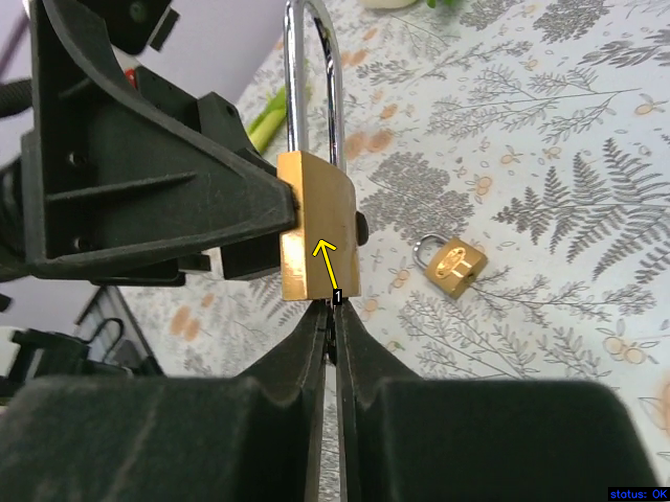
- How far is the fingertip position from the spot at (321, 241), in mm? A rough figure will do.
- 33mm
